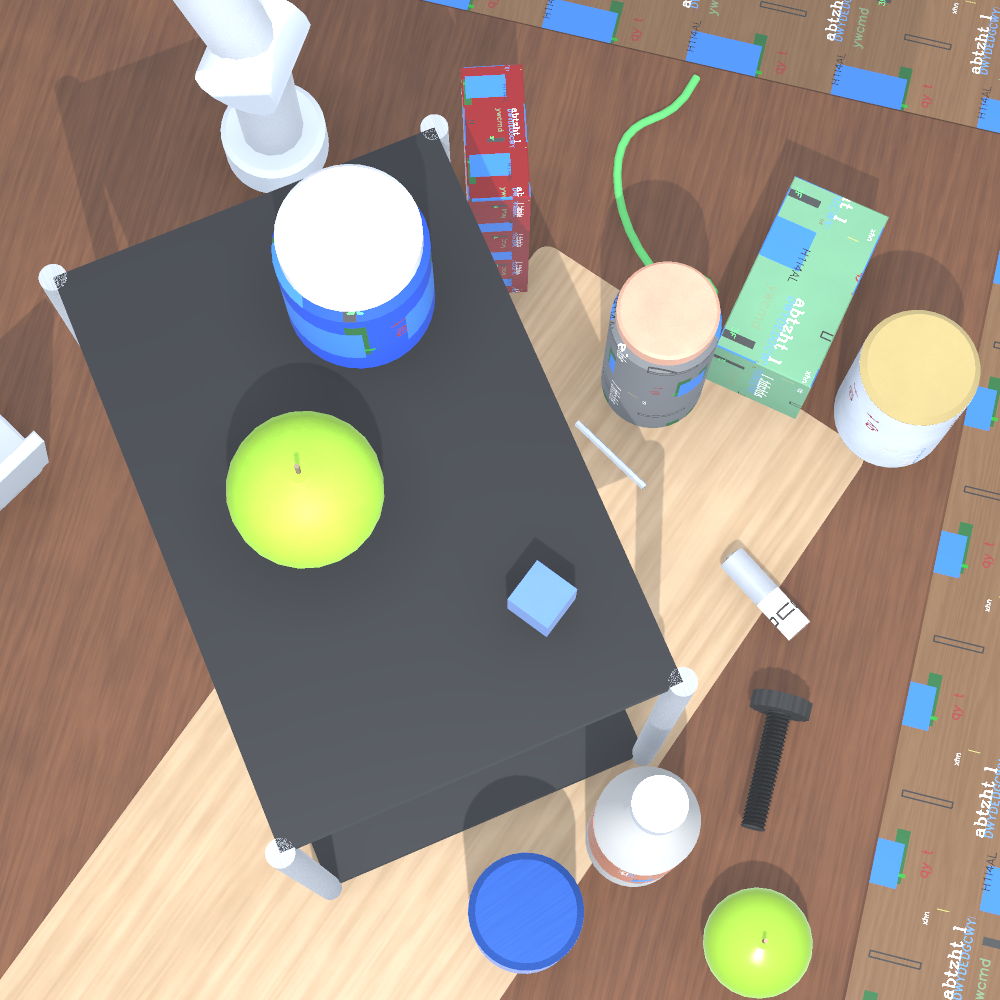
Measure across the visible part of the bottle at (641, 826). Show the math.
Real size ≈ 5.8 cm
Edge pixels: (596, 804), (690, 851)
Apparent size = sqrt((690 - 596)^2 + (851 - 804)^2) = 105 px
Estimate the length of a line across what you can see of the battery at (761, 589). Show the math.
Real size ≈ 6.5 cm
Edge pixels: (729, 555), (799, 630)
Apparent size = sqrt((799 - 729)^2 + (630 - 555)^2) = 103 px
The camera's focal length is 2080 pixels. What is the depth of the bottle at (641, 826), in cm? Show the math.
Distance = focal length * real size / apparent size = 2080 * 5.8 / 105 = 114.9 cm
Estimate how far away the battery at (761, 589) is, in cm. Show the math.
Distance = focal length * real size / apparent size = 2080 * 6.5 / 103 = 131.3 cm
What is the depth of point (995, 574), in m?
2.19
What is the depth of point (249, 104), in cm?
128.2
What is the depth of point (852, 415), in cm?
131.9
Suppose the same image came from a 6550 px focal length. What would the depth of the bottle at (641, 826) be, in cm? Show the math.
Distance = focal length * real size / apparent size = 6550 * 5.8 / 105 = 361.8 cm
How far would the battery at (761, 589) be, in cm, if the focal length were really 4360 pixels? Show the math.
Distance = focal length * real size / apparent size = 4360 * 6.5 / 103 = 275.1 cm
